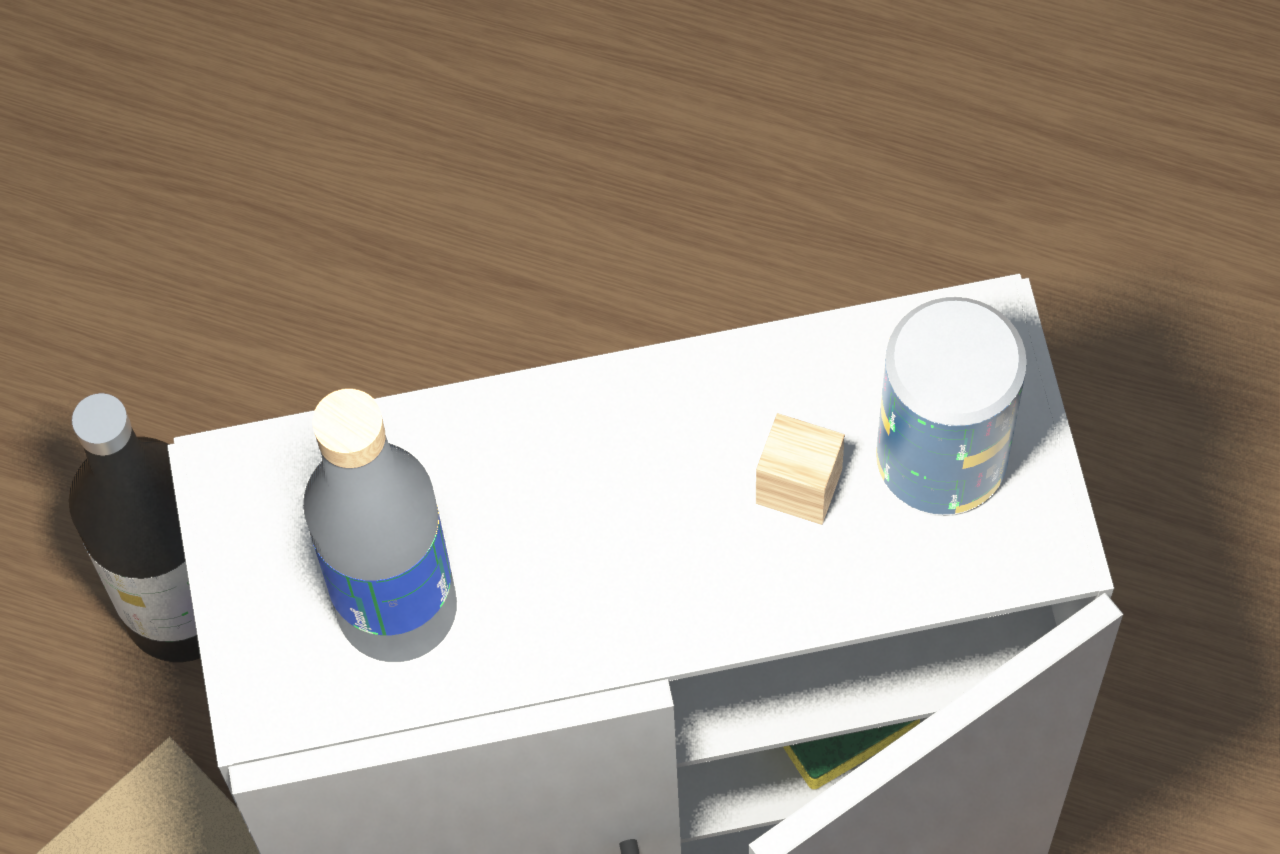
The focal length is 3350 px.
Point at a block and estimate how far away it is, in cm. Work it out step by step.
Position in the image: (799, 468)
Endpoints: (761, 456), (837, 480)
Size in pixels = √((837 - 761)² + (480 - 456)²) = 80 px
Real size ≈ 3.9 cm
Depth = focal length × real size / size in pixels = 3350 × 3.9 / 80 = 163.3 cm
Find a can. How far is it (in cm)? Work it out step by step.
Position in the image: (949, 404)
Endpoints: (881, 398), (1017, 413)
Size in pixels = √((1017 - 881)² + (413 - 398)²) = 137 px
Real size ≈ 6.4 cm
Depth = focal length × real size / size in pixels = 3350 × 6.4 / 137 = 156.5 cm
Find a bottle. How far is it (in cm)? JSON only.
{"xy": [133, 529], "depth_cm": 192.2}
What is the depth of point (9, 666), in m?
2.110
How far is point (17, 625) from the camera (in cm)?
212.1
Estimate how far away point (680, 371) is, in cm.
169.9
